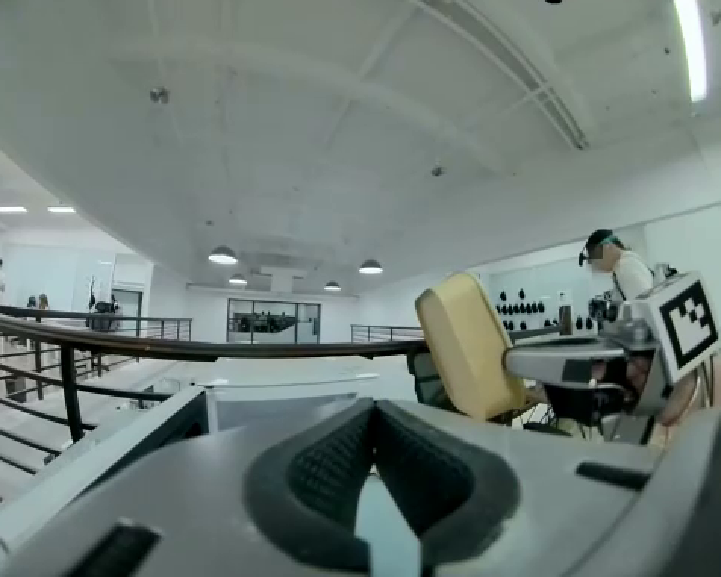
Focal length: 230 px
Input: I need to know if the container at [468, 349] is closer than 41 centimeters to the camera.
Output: Yes
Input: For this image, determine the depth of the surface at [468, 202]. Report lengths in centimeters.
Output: It's roughly 376.9 centimeters from the lens.
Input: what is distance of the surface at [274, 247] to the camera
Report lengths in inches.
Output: Maybe 211.7 inches.
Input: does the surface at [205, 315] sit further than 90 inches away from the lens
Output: Yes
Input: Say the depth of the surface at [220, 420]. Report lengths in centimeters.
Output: Estimated at 36.6 centimeters.
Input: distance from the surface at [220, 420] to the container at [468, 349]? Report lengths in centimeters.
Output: 45.0 centimeters
